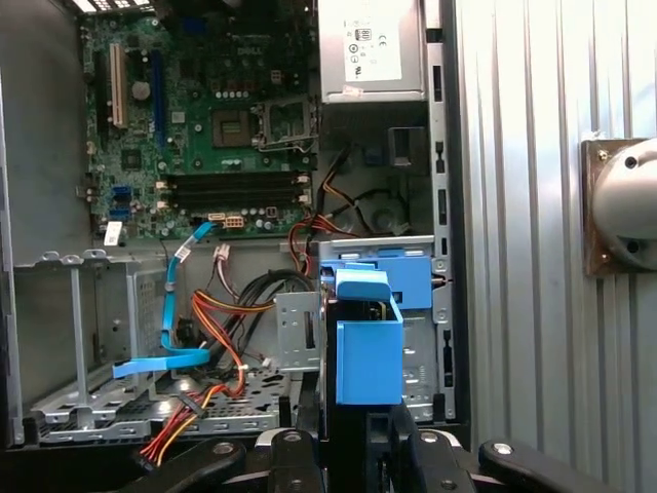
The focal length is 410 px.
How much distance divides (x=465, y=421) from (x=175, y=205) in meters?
0.349

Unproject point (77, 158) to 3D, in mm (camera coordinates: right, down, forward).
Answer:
(-265, -98, 424)

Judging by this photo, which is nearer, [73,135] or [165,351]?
[165,351]

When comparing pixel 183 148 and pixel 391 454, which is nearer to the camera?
pixel 391 454

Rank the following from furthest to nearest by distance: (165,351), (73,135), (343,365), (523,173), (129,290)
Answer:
(523,173)
(73,135)
(165,351)
(129,290)
(343,365)

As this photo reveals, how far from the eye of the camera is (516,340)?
0.479 m

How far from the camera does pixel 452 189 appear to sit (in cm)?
30.1

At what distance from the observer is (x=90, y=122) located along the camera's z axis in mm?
438

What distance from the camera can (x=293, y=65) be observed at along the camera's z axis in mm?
440

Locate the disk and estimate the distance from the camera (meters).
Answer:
(368,355), 0.118 meters

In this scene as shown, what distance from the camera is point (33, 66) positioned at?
0.365 metres

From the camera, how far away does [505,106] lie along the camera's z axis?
0.473 meters

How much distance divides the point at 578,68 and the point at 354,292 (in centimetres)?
51.0

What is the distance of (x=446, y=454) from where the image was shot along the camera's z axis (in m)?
0.101

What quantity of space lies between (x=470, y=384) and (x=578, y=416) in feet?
0.932

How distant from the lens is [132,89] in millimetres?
434

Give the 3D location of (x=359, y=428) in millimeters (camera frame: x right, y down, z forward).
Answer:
(10, 54, 124)

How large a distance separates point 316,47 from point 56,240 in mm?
329
